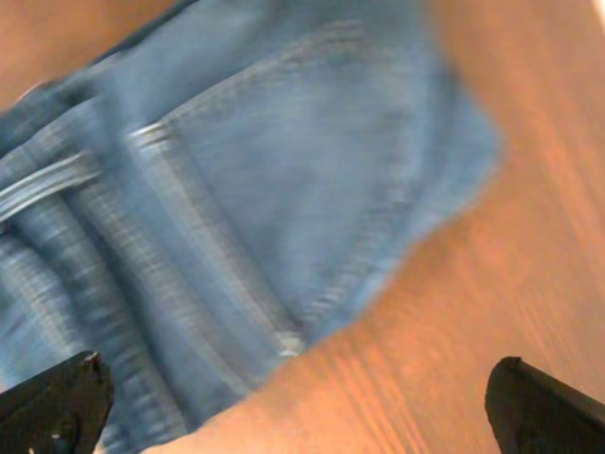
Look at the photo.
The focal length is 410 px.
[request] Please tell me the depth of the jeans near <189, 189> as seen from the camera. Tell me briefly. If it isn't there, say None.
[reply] Approximately 0.228 metres.
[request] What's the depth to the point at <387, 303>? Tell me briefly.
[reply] Estimated at 0.336 metres.
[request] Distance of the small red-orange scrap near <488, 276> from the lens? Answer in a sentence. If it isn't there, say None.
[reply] None
